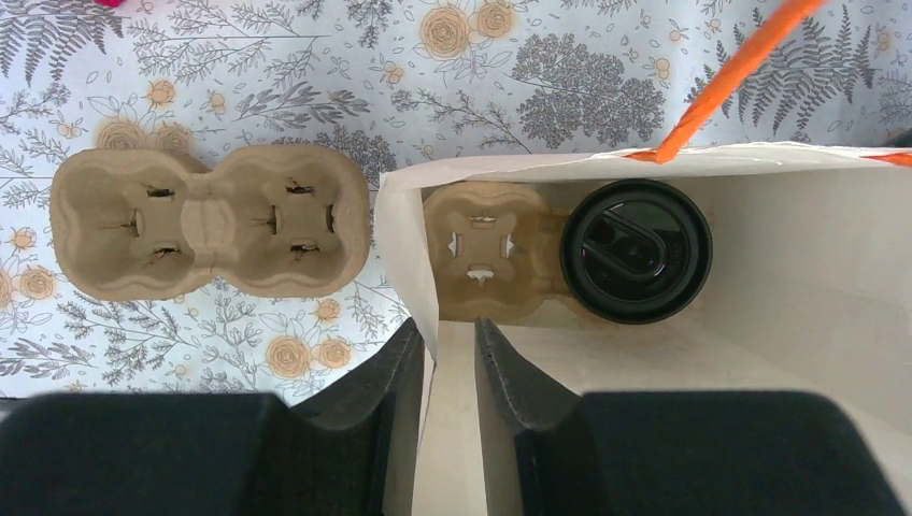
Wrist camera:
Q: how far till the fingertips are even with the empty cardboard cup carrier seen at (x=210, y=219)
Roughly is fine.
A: The empty cardboard cup carrier seen at (x=210, y=219): 14 cm.
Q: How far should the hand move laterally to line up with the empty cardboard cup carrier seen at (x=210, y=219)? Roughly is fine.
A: Just about 17 cm to the left.
